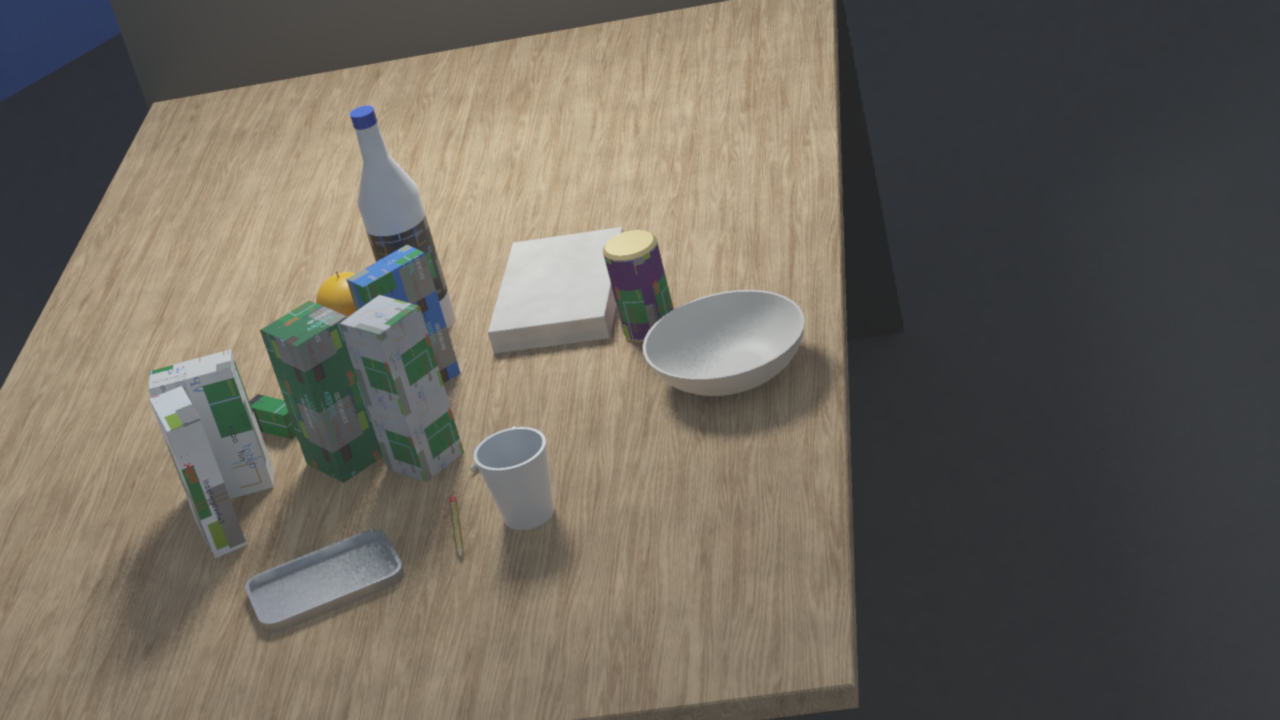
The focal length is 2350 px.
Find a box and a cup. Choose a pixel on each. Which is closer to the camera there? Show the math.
Box: pixel (554, 293), depth ≈ 288.8 cm
Cup: pixel (517, 476), depth ≈ 247.8 cm
Depths: 247.8 < 288.8
Closer: cup
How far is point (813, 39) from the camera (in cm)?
343.8
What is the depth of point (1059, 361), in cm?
375.0
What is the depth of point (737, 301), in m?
2.756
